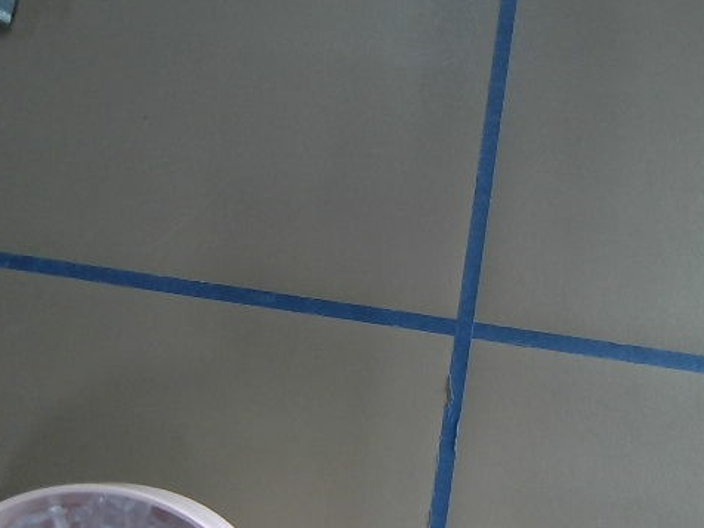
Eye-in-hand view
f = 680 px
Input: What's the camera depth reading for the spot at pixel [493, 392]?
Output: 15.9 in
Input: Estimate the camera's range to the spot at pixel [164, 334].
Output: 16.8 in
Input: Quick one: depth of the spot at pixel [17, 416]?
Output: 17.0 in
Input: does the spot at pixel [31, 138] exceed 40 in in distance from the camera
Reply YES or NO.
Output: NO
